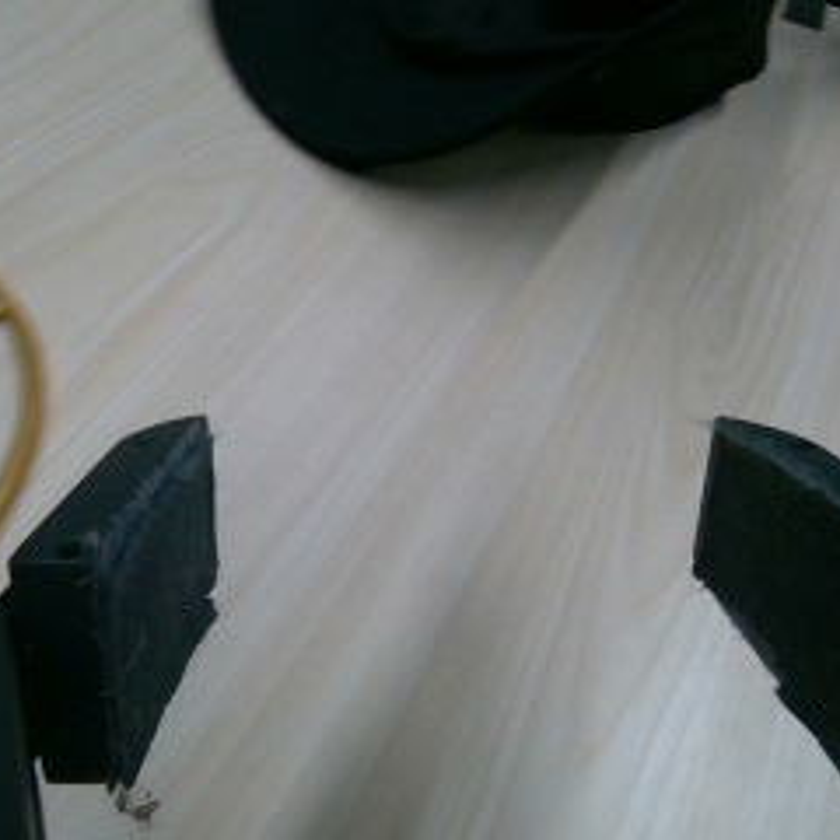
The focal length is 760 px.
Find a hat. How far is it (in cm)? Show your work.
Position in the image: (390, 78)
Opposite edges: (243, 84), (733, 84)
Size in pixels = 733 - 243 = 490 px
Real size ≈ 19.8 cm
Depth = focal length × real size / size in pixels = 760 × 19.8 / 490 = 30.7 cm
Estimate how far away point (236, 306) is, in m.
0.222
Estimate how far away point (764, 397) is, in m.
0.225
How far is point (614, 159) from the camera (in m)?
0.294
